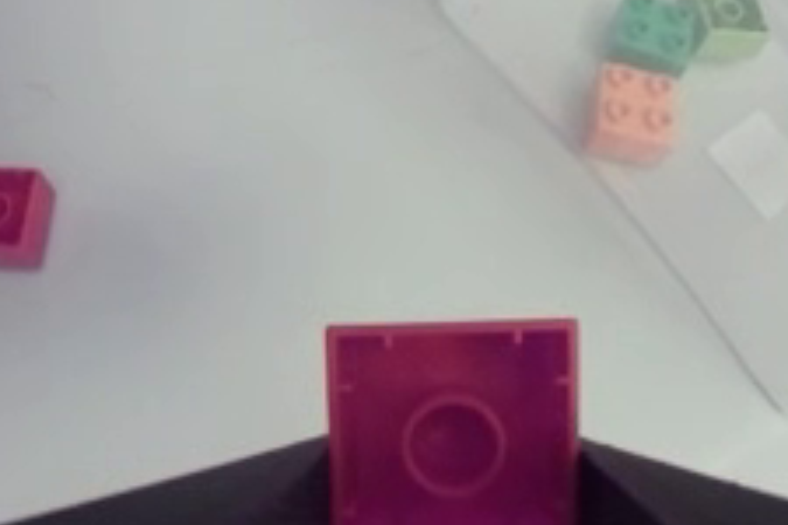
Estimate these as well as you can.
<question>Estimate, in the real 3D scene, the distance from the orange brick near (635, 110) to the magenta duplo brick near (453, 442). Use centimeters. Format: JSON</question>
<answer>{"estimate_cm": 22}</answer>
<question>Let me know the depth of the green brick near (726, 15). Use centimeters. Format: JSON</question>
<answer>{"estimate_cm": 32}</answer>
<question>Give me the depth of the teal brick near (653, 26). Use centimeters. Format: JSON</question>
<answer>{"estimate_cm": 31}</answer>
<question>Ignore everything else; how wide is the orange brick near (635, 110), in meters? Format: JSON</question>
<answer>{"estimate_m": 0.03}</answer>
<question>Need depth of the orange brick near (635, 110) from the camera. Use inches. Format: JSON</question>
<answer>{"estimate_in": 12}</answer>
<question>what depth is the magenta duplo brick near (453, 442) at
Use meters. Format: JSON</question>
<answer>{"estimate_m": 0.10}</answer>
